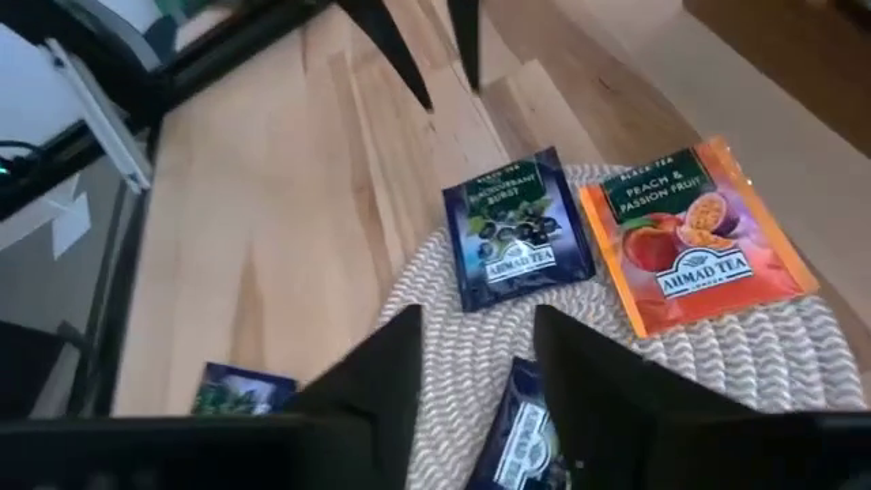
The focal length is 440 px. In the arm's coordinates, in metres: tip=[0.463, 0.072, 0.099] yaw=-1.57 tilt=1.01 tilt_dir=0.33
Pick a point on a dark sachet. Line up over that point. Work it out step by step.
Dark sachet: pixel (521, 251)
Where the gripper would land: (577, 404)
Offset right in the image ≈ -0.011 m
Offset up in the image ≈ 0.069 m
Image right, in the arm's axes = (cos(yaw), sin(yaw)) = (cos(-1.57), sin(-1.57)) = (0.001, -1.000)
Image up, in the arm's axes = (-sin(yaw), cos(yaw)) = (1.000, 0.001)
Move = offset right × image right + offset up × image up = -0.011 × (0.001, -1.000) + 0.069 × (1.000, 0.001) = (0.069, 0.011) m
New position = tip + move = (0.463, 0.072) + (0.069, 0.011) = (0.532, 0.083) m
Length of the move = √(0.069² + 0.011²) = 0.070 m
Lined up to begin with (within 0.02 m)? 0.070 ≥ 0.02, so no
